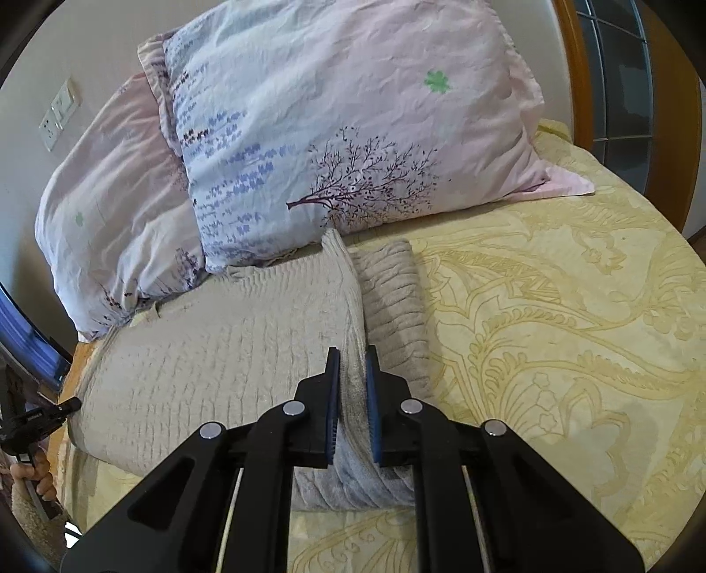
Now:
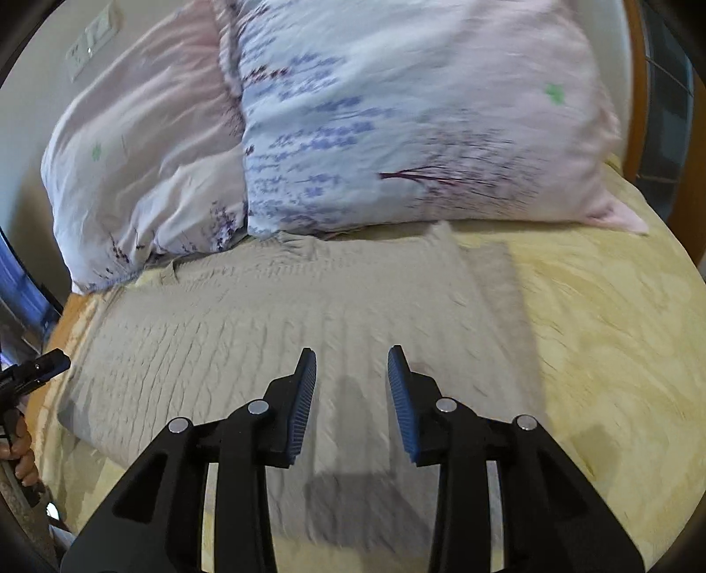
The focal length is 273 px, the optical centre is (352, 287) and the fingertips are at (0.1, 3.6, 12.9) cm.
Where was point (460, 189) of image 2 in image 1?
[357, 200]
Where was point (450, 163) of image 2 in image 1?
[341, 180]
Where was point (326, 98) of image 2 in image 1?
[235, 150]
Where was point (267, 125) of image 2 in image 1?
[200, 180]
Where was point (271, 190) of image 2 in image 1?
[214, 233]
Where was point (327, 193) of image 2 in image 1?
[252, 229]
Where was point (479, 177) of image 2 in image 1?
[371, 185]
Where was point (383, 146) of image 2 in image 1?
[284, 180]
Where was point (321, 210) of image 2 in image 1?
[252, 243]
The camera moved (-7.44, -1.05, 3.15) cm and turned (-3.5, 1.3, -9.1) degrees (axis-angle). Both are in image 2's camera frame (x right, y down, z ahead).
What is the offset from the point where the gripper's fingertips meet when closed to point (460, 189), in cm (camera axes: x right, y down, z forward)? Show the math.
Match in image 1: (357, 200)
Lens distortion: too large to triangulate
Depth: about 20.1 cm
Right of the camera: about 8.8 cm
Down from the camera: about -8.0 cm
From the fingertips = (right, down, depth) - fingertips = (8.8, -8.0, 20.1) - (0.1, 3.6, 12.9) = (8.7, -11.6, 7.2) cm
Would the fingertips close on that exact spot? no
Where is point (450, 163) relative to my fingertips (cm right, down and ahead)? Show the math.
Match in image 1: (341, 180)
Lens distortion: too large to triangulate
Depth: about 18.9 cm
Right of the camera: about 7.7 cm
Down from the camera: about -9.7 cm
From the fingertips = (right, down, depth) - fingertips = (7.7, -9.7, 18.9) - (0.1, 3.6, 12.9) = (7.6, -13.3, 6.0) cm
Would the fingertips close on that exact spot? no
